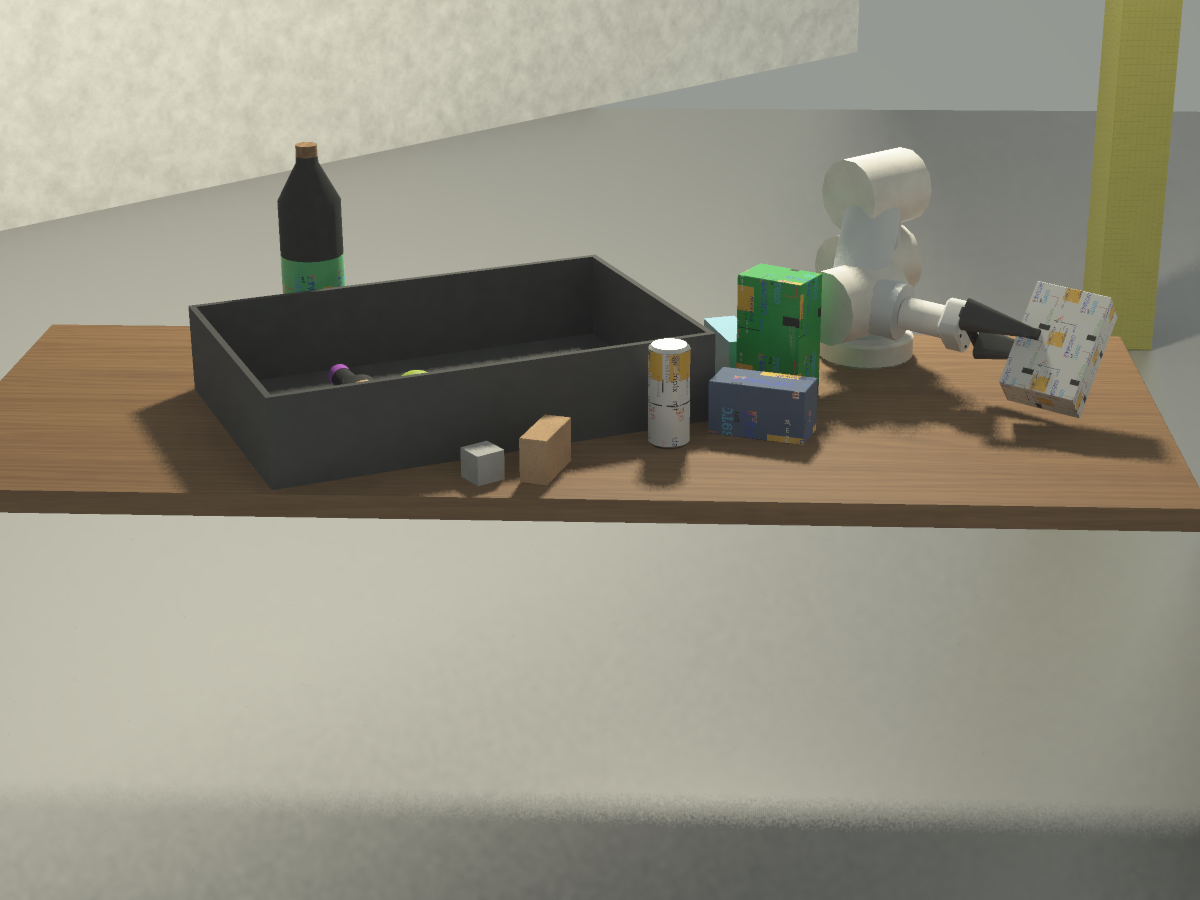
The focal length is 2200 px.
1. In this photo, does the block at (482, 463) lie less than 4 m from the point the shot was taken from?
yes
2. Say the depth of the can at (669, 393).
About 2.77 m from the camera.
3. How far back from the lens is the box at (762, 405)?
2.81 m.
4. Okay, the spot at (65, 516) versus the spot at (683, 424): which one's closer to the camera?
The spot at (683, 424), by the look of it.
